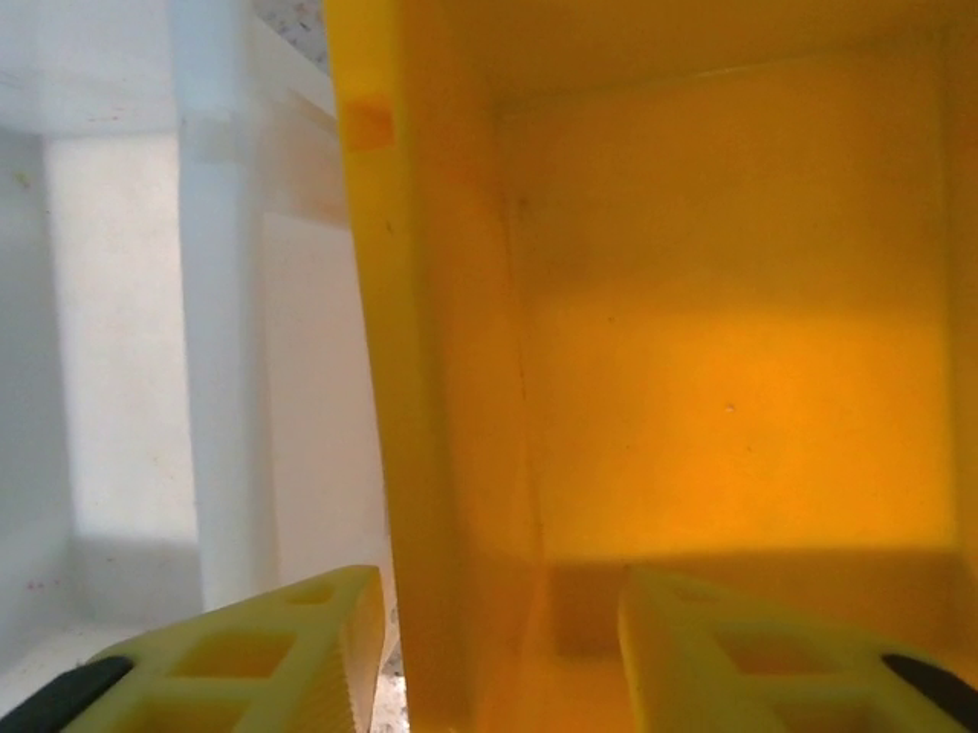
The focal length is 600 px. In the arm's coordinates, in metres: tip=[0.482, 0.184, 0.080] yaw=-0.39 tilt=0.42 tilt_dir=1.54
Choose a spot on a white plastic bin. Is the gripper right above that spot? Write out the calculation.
White plastic bin: pixel (168, 535)
Where the gripper would land: (500, 594)
Error right in the picture ≈ -0.110 m
Error up in the picture ≈ -0.018 m, after correcting for the viewing angle (in raw pixels, the point is above the landing spot)
Picture right, in the arm's axes = (cos(yaw), sin(yaw)) = (cos(-0.39), sin(-0.39)) = (0.925, -0.380)
Picture up, in the arm's axes = (-sin(yaw), cos(yaw)) = (0.380, 0.925)
Move = error right * picture right + error up * picture up = -0.110 * (0.925, -0.380) + (-0.018) * (0.380, 0.925) = (-0.109, 0.025) m
Goal = tip + move = (0.482, 0.184) + (-0.109, 0.025) = (0.373, 0.209) m
Distance to move = sqrt((-0.109)^2 + 0.025^2) = 0.112 m
Lined up (within 0.02 m)? 0.112 >= 0.02, so no
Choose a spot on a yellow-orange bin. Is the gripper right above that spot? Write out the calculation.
Yellow-orange bin: pixel (667, 232)
Where the gripper would land: (500, 594)
Error right in the picture ≈ 0.031 m
Error up in the picture ≈ 0.064 m
Picture right, in the arm's axes = (cos(yaw), sin(yaw)) = (cos(-0.39), sin(-0.39)) = (0.925, -0.380)
Picture up, in the arm's axes = (-sin(yaw), cos(yaw)) = (0.380, 0.925)
Move = error right * picture right + error up * picture up = 0.031 * (0.925, -0.380) + 0.064 * (0.380, 0.925) = (0.053, 0.047) m
Goal = tip + move = (0.482, 0.184) + (0.053, 0.047) = (0.535, 0.231) m
Distance to move = sqrt(0.053^2 + 0.047^2) = 0.071 m
Lined up (within 0.02 m)? 0.071 >= 0.02, so no
